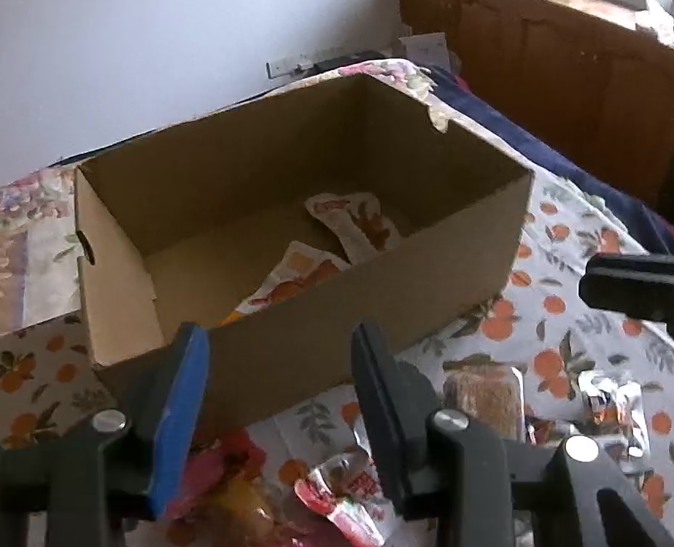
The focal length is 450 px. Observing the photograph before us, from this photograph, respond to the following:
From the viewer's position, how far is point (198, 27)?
1.67 metres

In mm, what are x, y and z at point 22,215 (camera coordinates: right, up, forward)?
(-775, 126, 905)

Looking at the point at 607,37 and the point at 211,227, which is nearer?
the point at 211,227

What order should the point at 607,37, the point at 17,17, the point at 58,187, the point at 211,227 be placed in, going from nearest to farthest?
the point at 211,227, the point at 58,187, the point at 607,37, the point at 17,17

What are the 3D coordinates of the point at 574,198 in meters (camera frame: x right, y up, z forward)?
(0.275, 0.077, 0.459)

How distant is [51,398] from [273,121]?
332mm

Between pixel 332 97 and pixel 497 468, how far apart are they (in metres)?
0.42

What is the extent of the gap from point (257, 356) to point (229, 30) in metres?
1.92

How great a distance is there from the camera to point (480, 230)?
0.952 ft

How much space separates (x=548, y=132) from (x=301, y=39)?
1211mm

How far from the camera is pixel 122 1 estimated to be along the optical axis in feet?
4.72

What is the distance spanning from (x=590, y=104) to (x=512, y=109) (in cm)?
42.6

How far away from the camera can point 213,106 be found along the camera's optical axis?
195.8 centimetres

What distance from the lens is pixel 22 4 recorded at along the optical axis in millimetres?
1226

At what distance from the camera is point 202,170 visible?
0.41 m

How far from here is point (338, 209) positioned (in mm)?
448

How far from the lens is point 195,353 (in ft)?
0.36

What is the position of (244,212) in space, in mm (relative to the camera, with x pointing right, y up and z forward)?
(-97, 64, 465)

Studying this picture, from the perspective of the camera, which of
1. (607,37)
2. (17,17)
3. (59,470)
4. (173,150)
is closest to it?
(59,470)

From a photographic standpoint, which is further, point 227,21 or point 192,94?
point 192,94

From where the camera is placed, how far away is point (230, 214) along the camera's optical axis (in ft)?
1.50

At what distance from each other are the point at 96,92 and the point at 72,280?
1.30 metres
